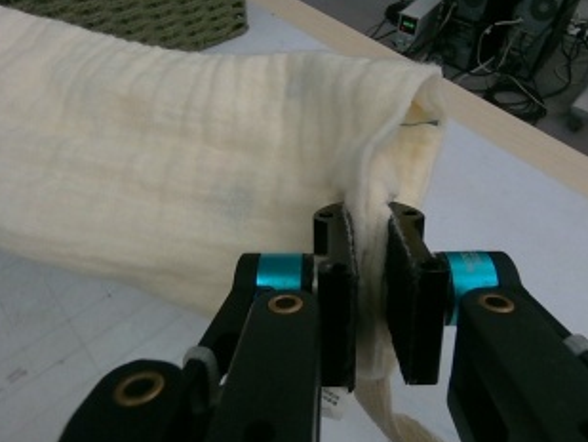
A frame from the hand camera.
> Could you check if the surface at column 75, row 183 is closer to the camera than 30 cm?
yep
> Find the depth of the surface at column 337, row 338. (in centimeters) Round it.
8 cm
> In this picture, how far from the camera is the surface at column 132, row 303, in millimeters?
241 mm
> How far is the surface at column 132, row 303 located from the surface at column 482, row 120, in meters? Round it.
0.31 m
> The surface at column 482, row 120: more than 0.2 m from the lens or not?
yep
